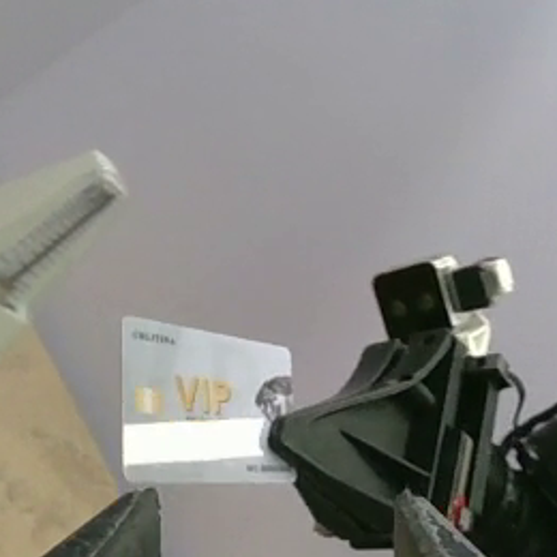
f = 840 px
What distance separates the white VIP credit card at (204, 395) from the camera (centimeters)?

Roughly 28.9cm.

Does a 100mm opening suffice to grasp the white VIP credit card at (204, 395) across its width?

Yes.

